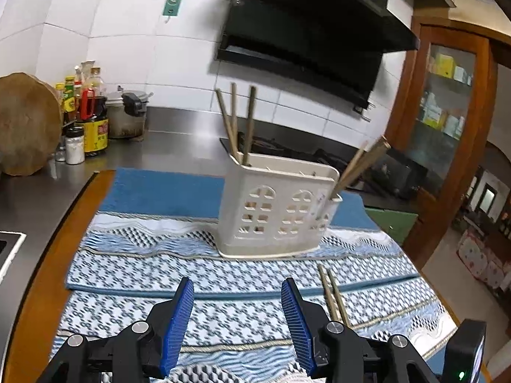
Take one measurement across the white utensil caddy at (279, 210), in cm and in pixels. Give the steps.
True size ≈ 15.9 cm
Opposite edges: (273, 257), (287, 158)
Apparent size = √((287 - 273)² + (257 - 158)²) = 100 px
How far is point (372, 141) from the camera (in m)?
1.29
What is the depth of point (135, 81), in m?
0.82
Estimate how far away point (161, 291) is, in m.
0.26
